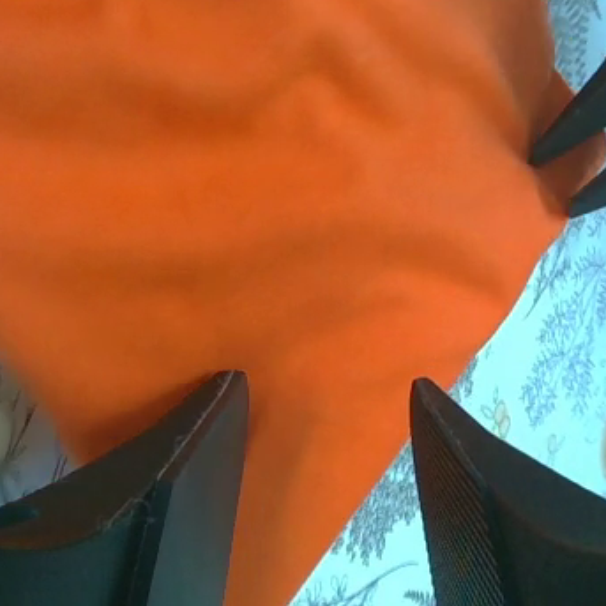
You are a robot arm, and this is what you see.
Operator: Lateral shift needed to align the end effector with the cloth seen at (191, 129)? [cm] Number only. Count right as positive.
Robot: -3
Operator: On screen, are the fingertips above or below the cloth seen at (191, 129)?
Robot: below
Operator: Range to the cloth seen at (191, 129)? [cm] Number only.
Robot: 15
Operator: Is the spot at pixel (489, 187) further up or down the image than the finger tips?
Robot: up
